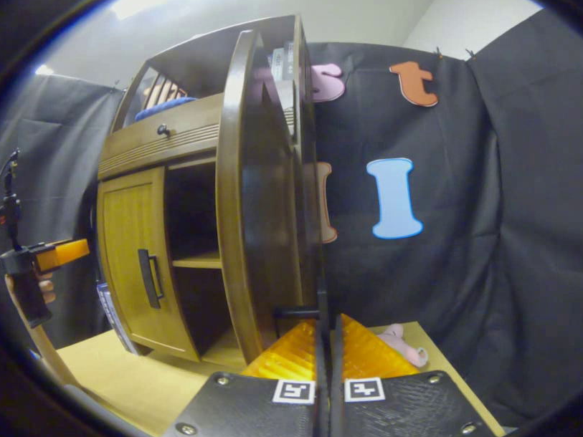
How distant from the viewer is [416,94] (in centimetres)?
65.5

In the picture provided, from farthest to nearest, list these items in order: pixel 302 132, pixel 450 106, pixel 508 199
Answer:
pixel 450 106
pixel 508 199
pixel 302 132

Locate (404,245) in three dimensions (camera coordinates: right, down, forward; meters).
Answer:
(0.334, 0.091, 0.617)

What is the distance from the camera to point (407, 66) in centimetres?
66.7

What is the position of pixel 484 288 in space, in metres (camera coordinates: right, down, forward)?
(0.639, 0.274, 0.540)

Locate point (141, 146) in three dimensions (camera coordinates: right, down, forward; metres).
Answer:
(-0.328, -0.171, 0.394)

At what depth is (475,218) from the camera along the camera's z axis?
0.57m

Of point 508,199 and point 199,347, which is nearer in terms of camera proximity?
point 199,347

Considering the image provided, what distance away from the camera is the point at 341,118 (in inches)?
27.60

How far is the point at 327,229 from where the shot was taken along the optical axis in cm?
66.7

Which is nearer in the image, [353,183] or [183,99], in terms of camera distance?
[183,99]

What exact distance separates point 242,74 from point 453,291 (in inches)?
31.60

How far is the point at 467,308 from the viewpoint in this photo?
1.803ft

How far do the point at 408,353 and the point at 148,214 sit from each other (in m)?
0.61

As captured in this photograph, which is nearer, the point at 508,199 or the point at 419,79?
the point at 508,199

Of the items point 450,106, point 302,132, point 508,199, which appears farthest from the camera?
point 450,106

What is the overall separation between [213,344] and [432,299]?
2.156 ft

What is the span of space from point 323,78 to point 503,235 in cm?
91.4

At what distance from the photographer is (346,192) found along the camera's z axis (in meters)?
0.67

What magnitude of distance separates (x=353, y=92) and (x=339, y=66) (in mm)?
175

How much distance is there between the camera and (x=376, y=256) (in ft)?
2.08

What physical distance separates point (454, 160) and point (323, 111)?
19.12 inches

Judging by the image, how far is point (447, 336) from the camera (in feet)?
1.84
